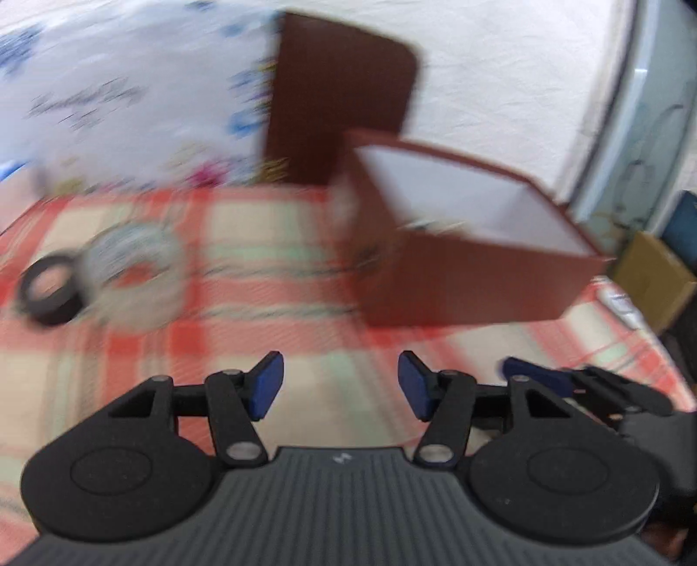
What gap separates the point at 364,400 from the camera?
21.2cm

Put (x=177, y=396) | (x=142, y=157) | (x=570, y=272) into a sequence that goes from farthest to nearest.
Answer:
(x=142, y=157) > (x=570, y=272) > (x=177, y=396)

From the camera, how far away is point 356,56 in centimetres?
34.6

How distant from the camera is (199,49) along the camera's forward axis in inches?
11.08

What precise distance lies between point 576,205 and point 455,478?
0.926 meters

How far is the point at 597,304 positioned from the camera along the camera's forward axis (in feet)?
1.306

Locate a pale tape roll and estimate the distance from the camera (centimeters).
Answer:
[134,274], 19.9 centimeters

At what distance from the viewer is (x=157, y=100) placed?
303 millimetres

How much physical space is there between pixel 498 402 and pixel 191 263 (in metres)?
0.265

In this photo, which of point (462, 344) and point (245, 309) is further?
point (462, 344)

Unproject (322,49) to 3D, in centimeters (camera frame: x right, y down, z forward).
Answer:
(-2.0, -28.7, 32.8)

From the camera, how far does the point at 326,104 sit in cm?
37.9

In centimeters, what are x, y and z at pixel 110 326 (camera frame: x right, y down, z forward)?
(-17.1, 3.4, 19.9)

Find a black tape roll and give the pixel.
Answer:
(50, 289)

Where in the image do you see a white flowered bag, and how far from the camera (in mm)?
(109, 100), 275 mm

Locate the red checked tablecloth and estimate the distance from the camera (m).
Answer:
(270, 340), 0.233 m

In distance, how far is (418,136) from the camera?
1.555ft

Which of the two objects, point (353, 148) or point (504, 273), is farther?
point (353, 148)

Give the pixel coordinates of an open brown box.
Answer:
(471,278)

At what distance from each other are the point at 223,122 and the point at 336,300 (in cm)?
26.6

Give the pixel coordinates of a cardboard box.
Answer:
(654, 270)

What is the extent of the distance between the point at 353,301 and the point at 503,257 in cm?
13.4

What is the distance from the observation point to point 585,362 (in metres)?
0.293
